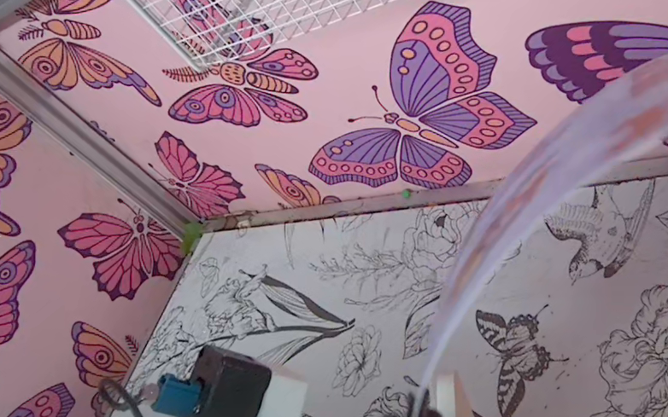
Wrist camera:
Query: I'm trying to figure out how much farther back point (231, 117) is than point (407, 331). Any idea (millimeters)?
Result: 141
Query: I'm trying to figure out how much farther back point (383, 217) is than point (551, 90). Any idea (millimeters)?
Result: 180
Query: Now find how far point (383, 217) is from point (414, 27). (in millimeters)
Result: 241
